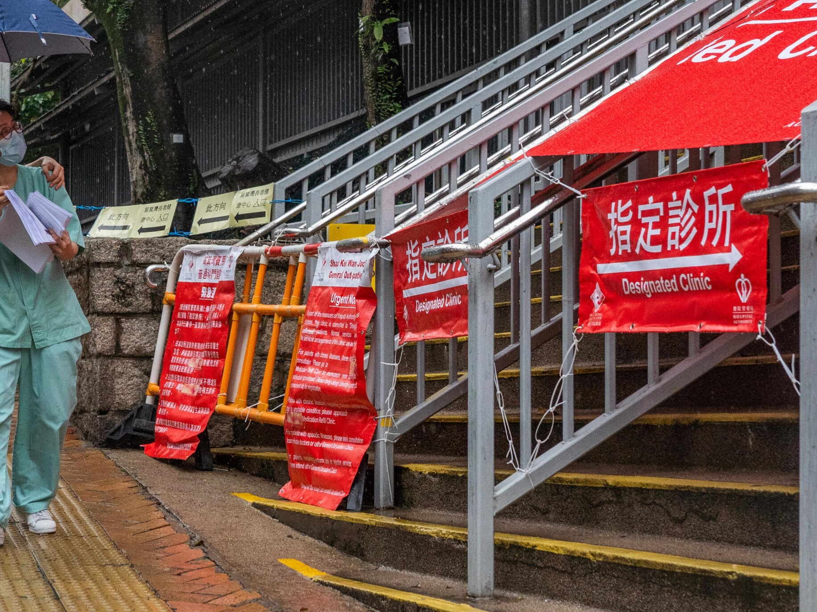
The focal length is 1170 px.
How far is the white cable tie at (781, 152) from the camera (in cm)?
336.5
